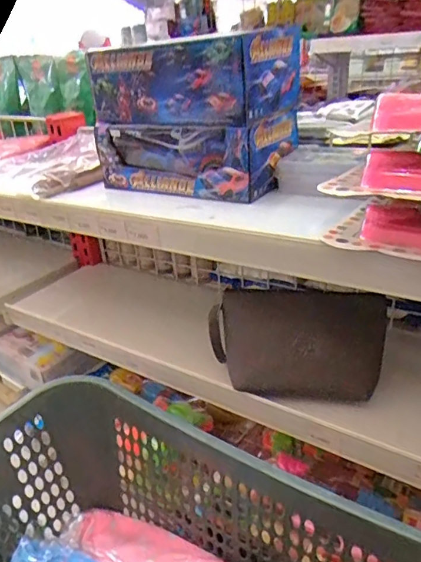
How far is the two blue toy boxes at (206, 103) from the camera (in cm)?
64.3
